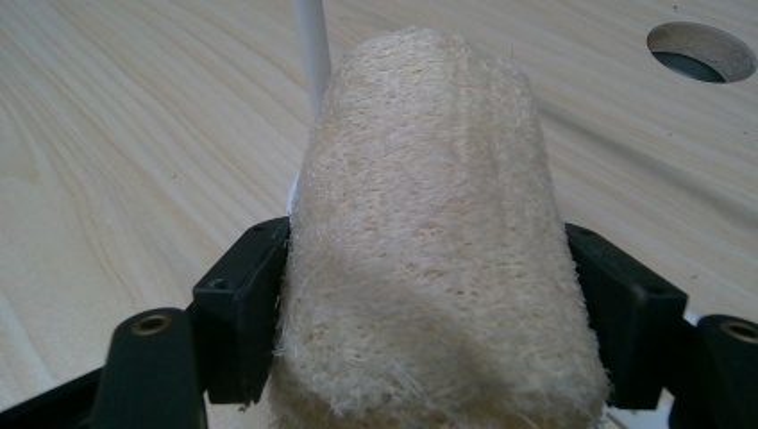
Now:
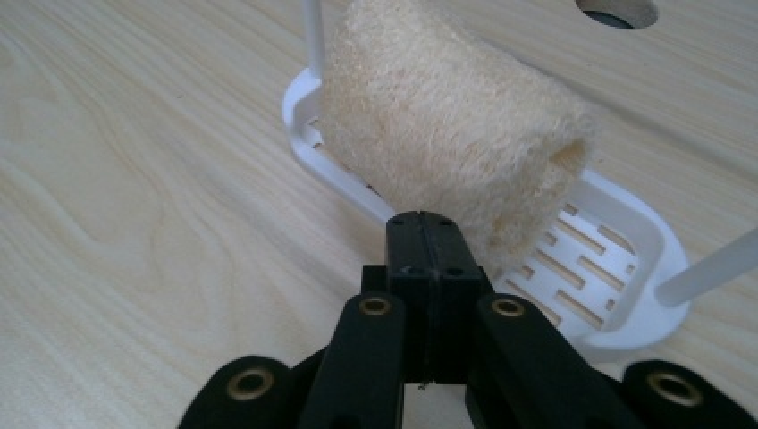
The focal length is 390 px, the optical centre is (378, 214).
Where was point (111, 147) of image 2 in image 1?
[90, 244]
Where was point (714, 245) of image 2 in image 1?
out of view
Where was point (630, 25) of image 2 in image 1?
[717, 74]
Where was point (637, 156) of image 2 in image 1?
[744, 269]
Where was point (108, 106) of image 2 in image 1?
[92, 188]
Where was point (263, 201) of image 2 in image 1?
hidden
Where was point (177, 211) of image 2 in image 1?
hidden
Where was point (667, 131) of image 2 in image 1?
out of view
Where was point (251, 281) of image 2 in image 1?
out of view
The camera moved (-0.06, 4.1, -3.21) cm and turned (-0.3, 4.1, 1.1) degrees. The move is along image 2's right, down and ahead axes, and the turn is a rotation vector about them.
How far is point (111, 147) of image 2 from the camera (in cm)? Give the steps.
In image 1: (90, 244)
Lens distortion: small
Without the rotation = (90, 244) rotated by (0.3, -4.1, -1.1) degrees = (45, 250)
Parallax in y = 250 - 147 = 103 px
Pixels from centre = 250 - 214 = 36 px
Depth = (focal length * move down - pixels from centre * move ahead) / parallax = (390 * 4.1 - 36 * (-3.21)) / 103 = (1599 - (-115.56)) / 103 = 1714.56 / 103 = 16.6 cm
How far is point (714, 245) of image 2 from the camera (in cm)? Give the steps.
In image 1: out of view, so can't triangulate
Depth: about 14.8 cm
